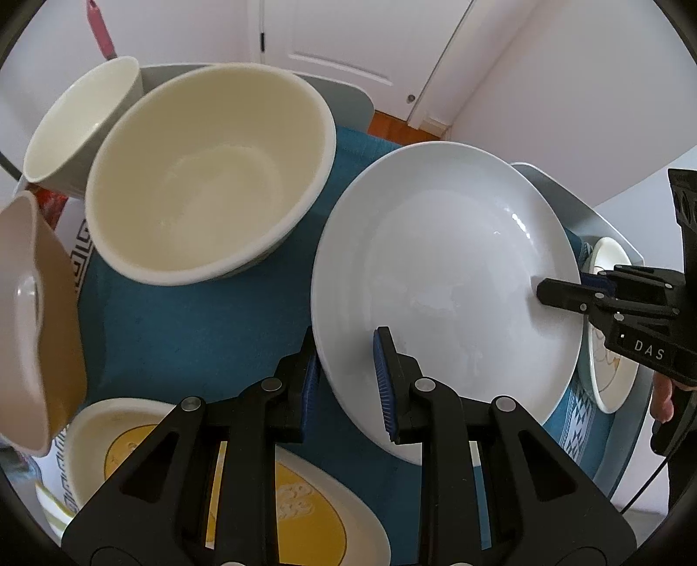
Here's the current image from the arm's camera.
Where along the depth axis is the surface at x=521, y=224, counting from the camera?
~6.3 inches
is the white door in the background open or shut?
the white door looks shut.
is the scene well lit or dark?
well lit
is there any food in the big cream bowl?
no, it's empty
